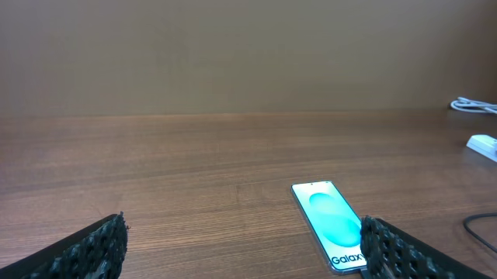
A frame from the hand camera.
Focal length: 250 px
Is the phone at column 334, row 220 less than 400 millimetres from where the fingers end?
Yep
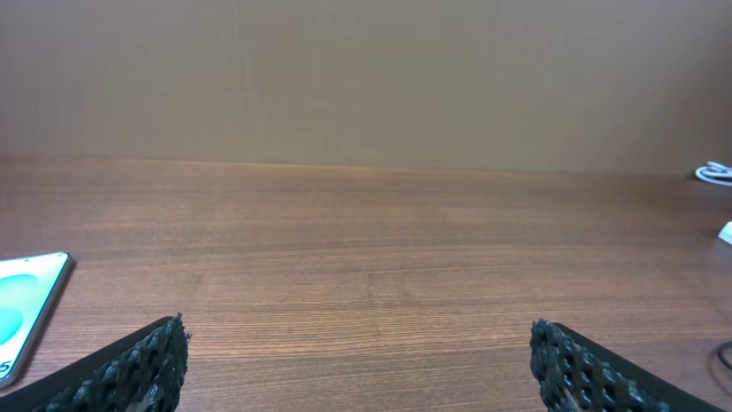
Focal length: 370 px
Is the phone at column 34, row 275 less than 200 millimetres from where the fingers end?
Nope
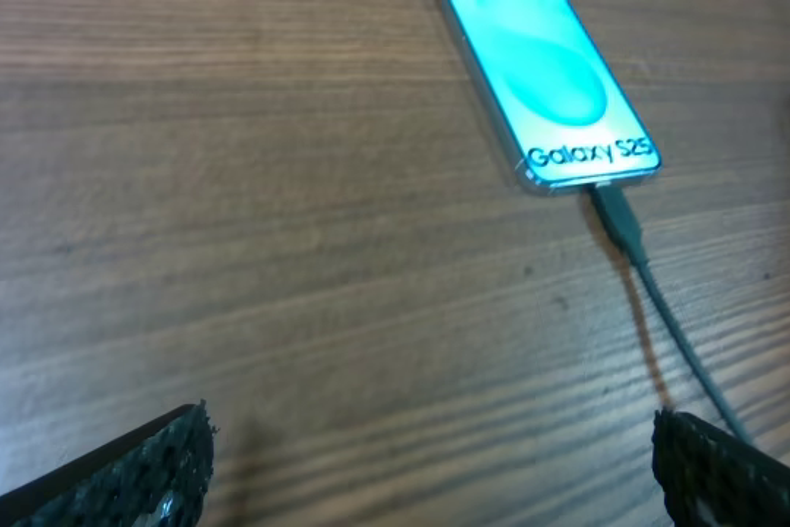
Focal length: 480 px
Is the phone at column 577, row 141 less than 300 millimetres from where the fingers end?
Yep
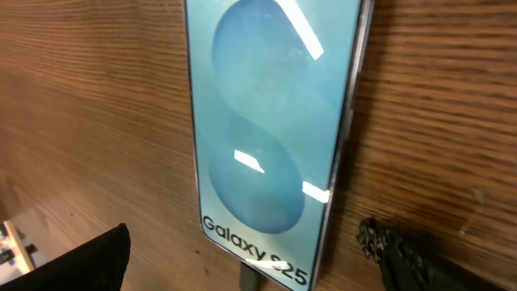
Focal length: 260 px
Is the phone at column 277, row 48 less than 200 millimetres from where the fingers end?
Yep
